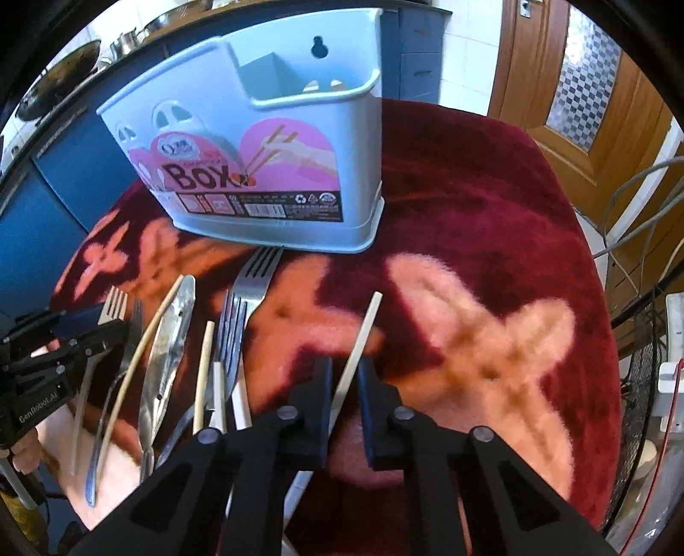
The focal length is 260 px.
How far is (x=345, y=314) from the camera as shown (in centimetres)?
14.0

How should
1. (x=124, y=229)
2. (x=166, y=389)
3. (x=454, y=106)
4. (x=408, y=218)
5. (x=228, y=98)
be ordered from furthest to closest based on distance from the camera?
1. (x=454, y=106)
2. (x=124, y=229)
3. (x=408, y=218)
4. (x=166, y=389)
5. (x=228, y=98)

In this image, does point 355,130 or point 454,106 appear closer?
point 355,130

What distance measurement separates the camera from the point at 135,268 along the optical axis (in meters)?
0.18

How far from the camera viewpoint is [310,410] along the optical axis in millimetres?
85

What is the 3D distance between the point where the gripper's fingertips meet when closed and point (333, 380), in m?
0.01

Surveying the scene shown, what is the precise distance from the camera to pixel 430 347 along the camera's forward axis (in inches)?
5.04

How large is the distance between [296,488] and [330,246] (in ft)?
0.46

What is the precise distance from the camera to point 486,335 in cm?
12.9

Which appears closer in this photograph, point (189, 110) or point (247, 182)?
point (189, 110)

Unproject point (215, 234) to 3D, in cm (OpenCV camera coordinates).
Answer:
(-9.8, -4.8, 18.2)

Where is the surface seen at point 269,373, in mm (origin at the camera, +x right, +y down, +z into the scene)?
(-37, 38, 126)

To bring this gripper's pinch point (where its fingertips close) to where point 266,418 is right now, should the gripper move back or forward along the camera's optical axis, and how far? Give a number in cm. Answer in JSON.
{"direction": "back", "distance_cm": 5.3}

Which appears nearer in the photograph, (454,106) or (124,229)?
(124,229)

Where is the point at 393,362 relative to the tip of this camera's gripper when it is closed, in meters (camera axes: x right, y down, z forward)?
(0.024, -0.005, -0.004)

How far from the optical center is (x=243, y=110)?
86 millimetres

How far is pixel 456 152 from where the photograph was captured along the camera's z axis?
223 millimetres

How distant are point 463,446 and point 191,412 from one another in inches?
5.10

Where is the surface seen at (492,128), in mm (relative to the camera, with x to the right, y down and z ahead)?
(202, -228, 257)

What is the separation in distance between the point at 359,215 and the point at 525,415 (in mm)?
145

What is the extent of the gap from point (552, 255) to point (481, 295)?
0.09m

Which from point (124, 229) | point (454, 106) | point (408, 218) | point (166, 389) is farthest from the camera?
point (454, 106)

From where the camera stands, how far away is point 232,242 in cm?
17.8

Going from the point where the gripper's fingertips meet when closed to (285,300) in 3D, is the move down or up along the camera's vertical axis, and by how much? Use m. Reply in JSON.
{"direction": "up", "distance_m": 0.035}

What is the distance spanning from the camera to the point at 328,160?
0.11 meters

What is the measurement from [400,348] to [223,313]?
10.1 centimetres

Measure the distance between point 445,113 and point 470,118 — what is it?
37 millimetres
